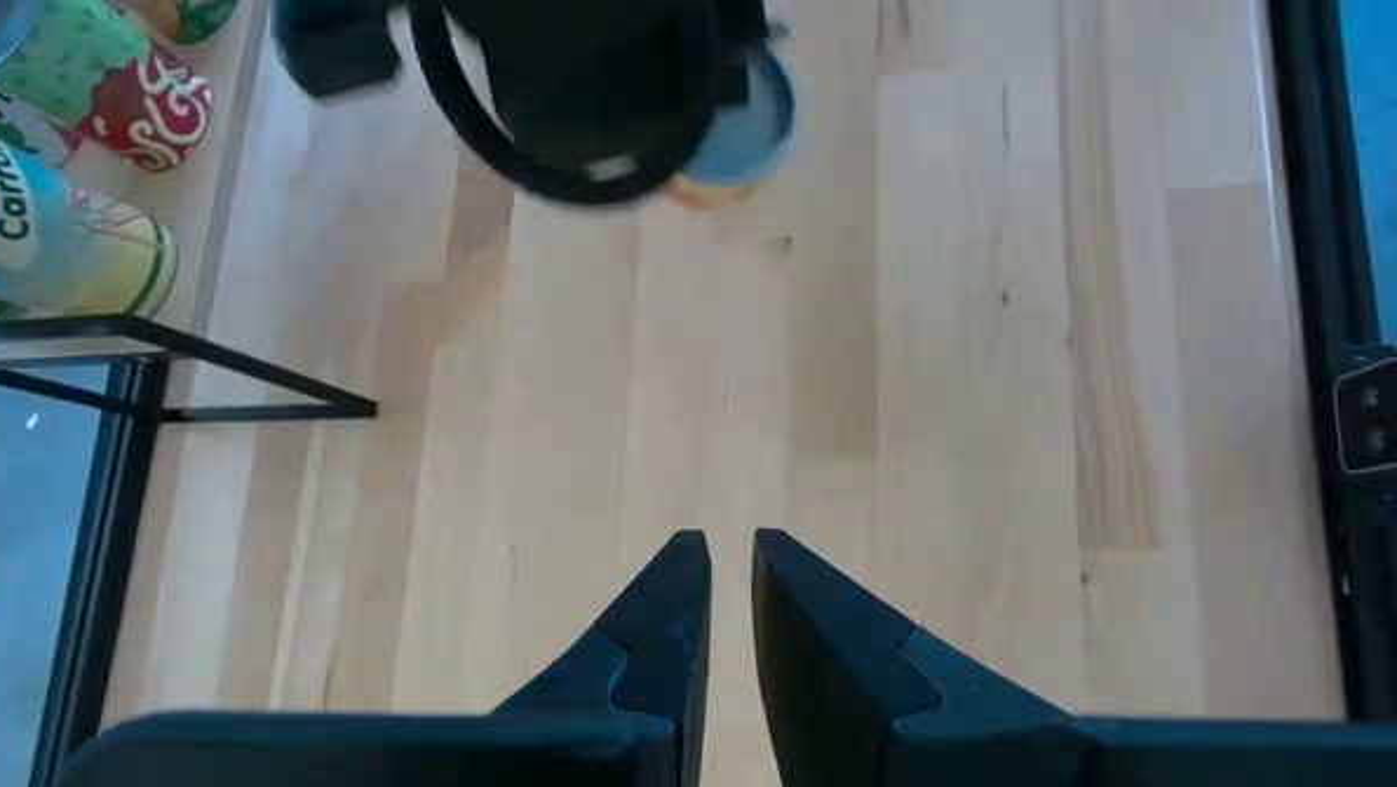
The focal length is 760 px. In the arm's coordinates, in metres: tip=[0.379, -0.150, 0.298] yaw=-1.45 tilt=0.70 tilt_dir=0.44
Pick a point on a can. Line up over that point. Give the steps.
Can: pixel (5, 233)
Going straight down, the gripper lands at: (831, 644)
Offset right in the image ~ -0.318 m
Offset up in the image ~ 0.165 m
Image right, in the arm's axes = (cos(yaw), sin(yaw)) = (cos(-1.45), sin(-1.45)) = (0.121, -0.993)
Image up, in the arm's axes = (-sin(yaw), cos(yaw)) = (0.993, 0.121)
Move = offset right * image right + offset up * image up = -0.318 * (0.121, -0.993) + 0.165 * (0.993, 0.121) = (0.125, 0.336) m
Target = tip + move = (0.379, -0.150) + (0.125, 0.336) = (0.504, 0.186) m
Length of the move = sqrt(0.125**2 + 0.336**2) = 0.358 m
Already lined up (within 0.02 m)? 0.358 >= 0.02, so no
